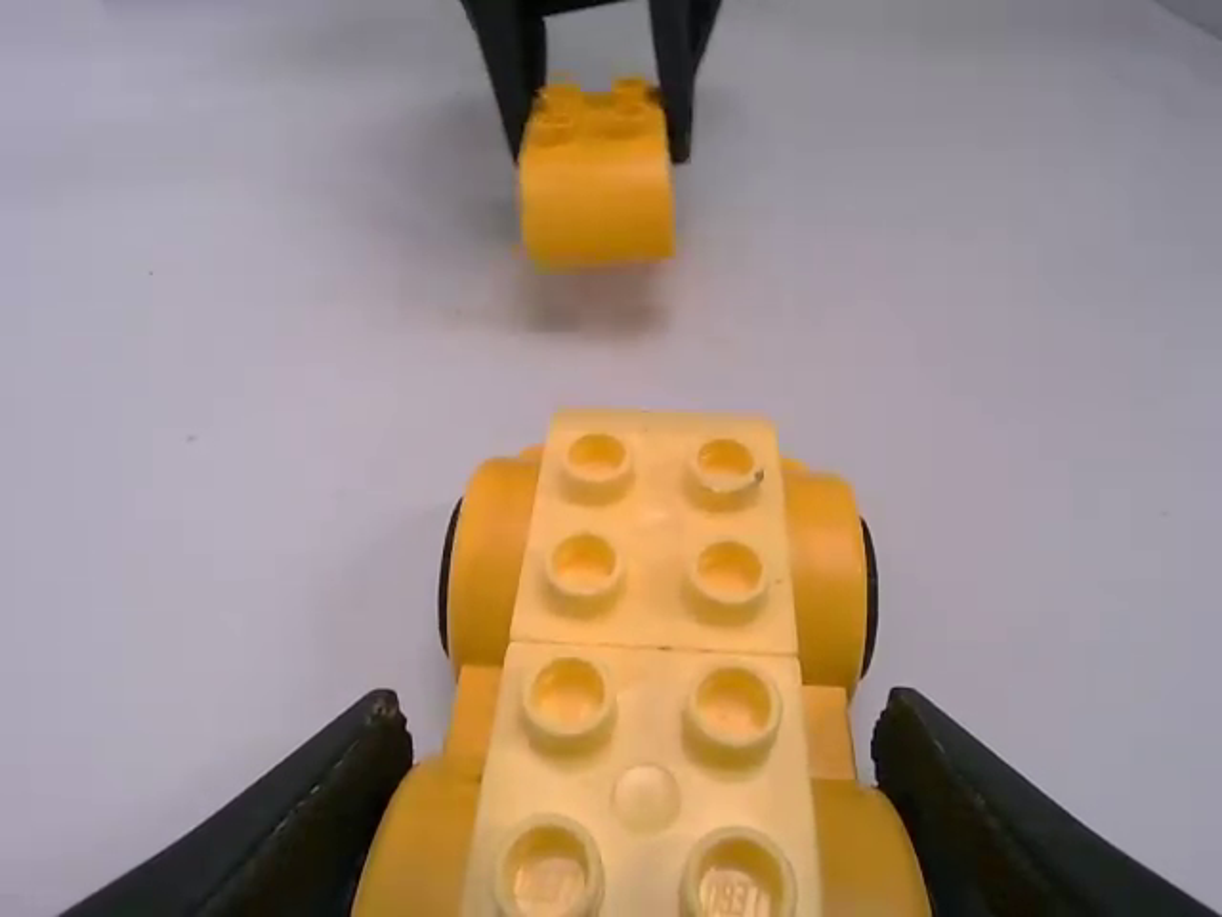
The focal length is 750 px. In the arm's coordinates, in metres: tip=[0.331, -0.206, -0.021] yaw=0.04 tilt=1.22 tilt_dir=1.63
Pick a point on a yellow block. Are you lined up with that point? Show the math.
Yellow block: at (592, 157)
Going straight down, the gripper lands at: (631, 736)
Offset right in the image ≈ -0.005 m
Offset up in the image ≈ 0.114 m
Image right, in the arm's axes = (cos(yaw), sin(yaw)) = (cos(0.04), sin(0.04)) = (0.999, 0.040)
Image up, in the arm's axes = (-sin(yaw), cos(yaw)) = (-0.040, 0.999)
Move = offset right × image right + offset up × image up = -0.005 × (0.999, 0.040) + 0.114 × (-0.040, 0.999) = (-0.010, 0.114) m
Goal = tip + move = (0.331, -0.206) + (-0.010, 0.114) = (0.321, -0.092) m
Length of the move = √((-0.010)² + 0.114²) = 0.114 m
Lined up (within 0.02 m)? 0.114 ≥ 0.02, so no
